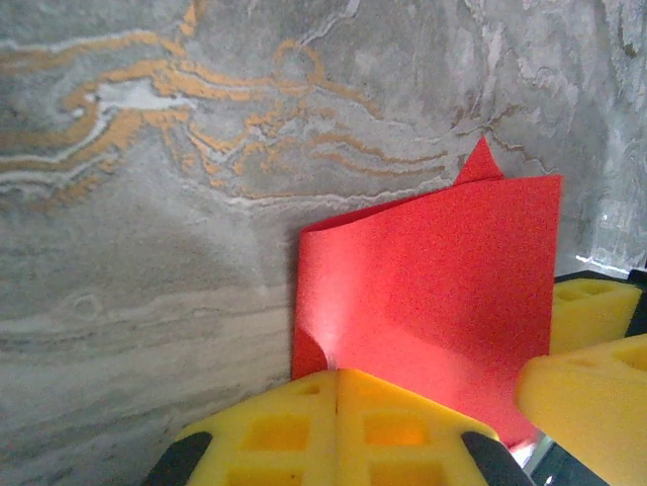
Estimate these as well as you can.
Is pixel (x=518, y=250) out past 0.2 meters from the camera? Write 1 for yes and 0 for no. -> 0
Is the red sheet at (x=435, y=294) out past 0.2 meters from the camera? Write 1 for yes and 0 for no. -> 0
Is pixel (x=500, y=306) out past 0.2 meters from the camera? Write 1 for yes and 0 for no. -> 0
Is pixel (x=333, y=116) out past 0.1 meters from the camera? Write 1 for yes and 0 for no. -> 0
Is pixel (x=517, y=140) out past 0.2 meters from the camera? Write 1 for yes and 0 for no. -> 0
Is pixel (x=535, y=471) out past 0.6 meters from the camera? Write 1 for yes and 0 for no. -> 0
